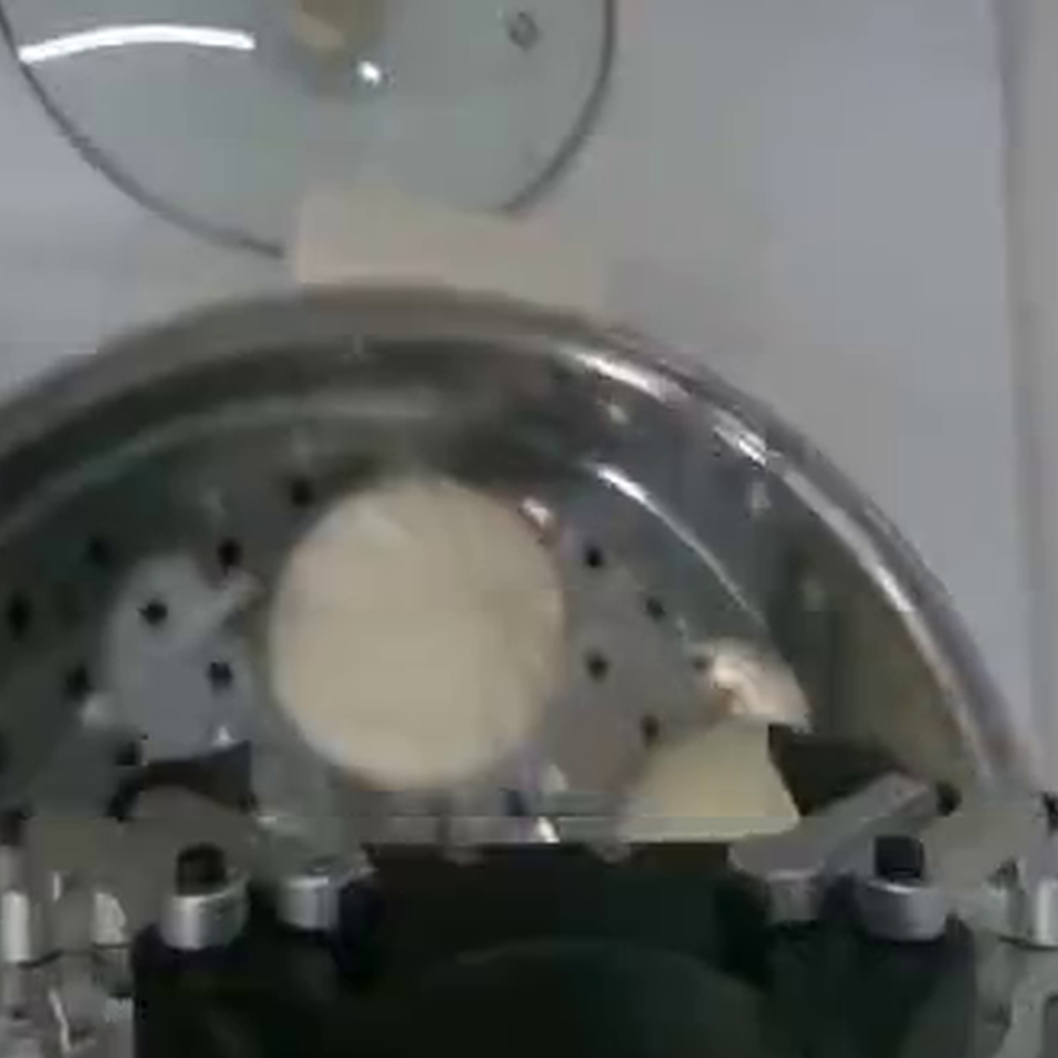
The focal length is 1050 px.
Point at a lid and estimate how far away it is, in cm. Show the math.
Pixel: (274, 43)
Edge pixels: (27, 70), (606, 70)
Apparent span = 606 - 27 = 579 px
Actual span ≈ 26.0 cm
Distance from the camera = focal length · actual span / apparent span = 1050 · 26.0 / 579 = 47.2 cm
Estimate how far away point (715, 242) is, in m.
0.496
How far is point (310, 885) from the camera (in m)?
0.125
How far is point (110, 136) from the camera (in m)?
0.437
